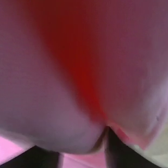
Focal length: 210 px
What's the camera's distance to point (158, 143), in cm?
25.0 cm
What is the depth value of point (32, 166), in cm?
8.0 cm
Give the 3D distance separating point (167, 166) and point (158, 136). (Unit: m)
0.037 m
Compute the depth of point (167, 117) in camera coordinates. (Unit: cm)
25.8 cm
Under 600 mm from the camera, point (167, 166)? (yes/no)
yes
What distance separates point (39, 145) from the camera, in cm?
10.4 cm
